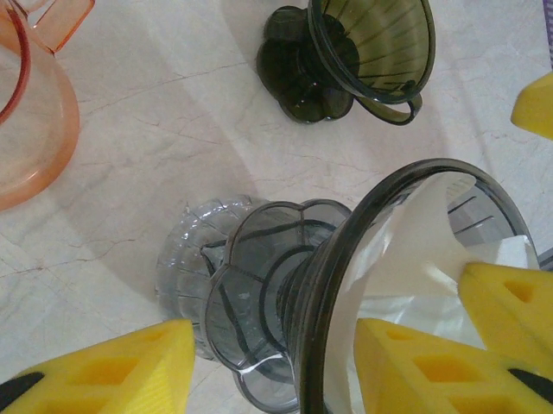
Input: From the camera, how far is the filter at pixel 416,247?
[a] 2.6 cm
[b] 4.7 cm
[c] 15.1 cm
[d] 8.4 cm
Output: d
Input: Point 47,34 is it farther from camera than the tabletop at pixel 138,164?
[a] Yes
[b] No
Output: b
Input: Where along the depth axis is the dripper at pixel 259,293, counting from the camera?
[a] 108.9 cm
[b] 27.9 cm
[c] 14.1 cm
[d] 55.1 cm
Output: c
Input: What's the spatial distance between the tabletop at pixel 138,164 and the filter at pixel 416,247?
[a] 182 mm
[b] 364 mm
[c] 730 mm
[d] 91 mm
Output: a
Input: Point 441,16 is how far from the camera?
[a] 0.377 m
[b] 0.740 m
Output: a
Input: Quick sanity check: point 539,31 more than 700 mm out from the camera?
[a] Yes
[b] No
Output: b
